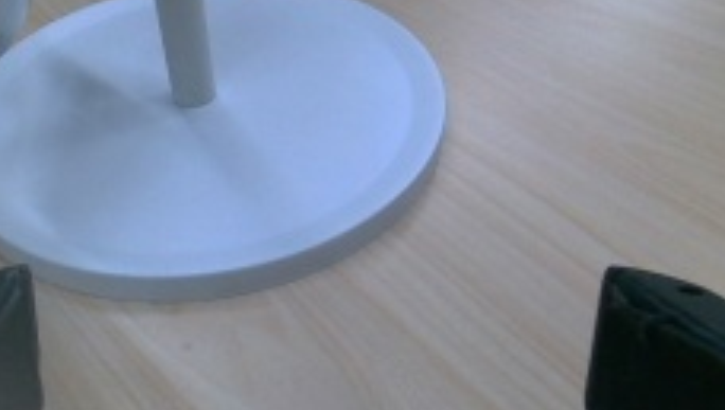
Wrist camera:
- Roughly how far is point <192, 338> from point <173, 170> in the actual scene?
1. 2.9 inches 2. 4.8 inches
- 1. 2.9 inches
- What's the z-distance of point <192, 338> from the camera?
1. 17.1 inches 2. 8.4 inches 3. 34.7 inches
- 2. 8.4 inches
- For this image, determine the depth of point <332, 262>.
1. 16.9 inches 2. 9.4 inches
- 2. 9.4 inches
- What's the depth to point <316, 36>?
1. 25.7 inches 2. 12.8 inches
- 2. 12.8 inches
